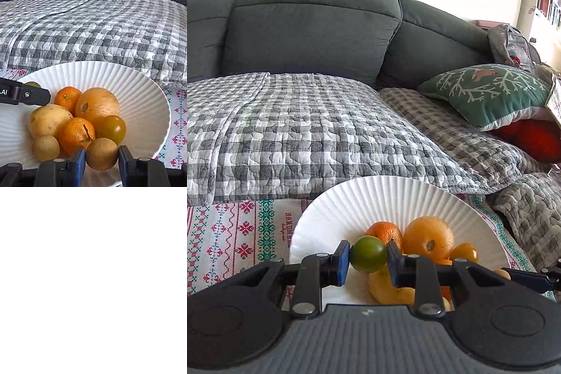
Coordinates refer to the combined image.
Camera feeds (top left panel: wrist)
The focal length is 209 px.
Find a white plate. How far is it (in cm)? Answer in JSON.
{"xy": [139, 91], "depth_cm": 25.2}
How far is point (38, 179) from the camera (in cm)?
7.6
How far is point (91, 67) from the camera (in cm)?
30.0
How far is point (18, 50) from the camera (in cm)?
37.3
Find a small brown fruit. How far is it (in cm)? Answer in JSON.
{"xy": [102, 154], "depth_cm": 13.2}
